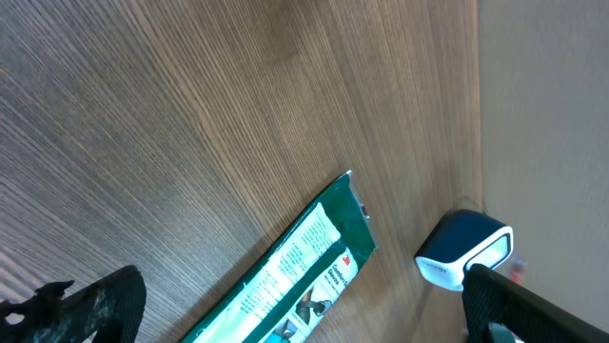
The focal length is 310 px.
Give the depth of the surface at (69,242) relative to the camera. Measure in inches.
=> 7 in
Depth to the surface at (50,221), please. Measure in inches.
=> 7 in
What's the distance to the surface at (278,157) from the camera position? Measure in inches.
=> 10 in
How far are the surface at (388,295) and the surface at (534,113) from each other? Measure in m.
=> 0.32 m
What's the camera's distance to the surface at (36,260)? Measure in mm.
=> 174 mm
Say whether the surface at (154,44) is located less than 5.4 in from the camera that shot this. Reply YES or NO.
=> NO
